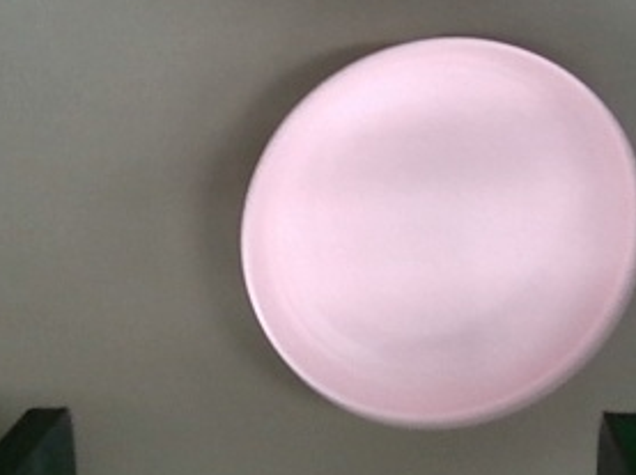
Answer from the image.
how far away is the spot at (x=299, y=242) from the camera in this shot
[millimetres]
447 millimetres.
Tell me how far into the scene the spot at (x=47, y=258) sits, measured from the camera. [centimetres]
44.0 centimetres.
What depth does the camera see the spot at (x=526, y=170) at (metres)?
0.450 metres.
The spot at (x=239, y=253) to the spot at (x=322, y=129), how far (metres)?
0.077 metres.
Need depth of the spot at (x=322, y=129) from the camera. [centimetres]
42.6 centimetres.
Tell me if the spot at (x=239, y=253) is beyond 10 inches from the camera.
Yes.
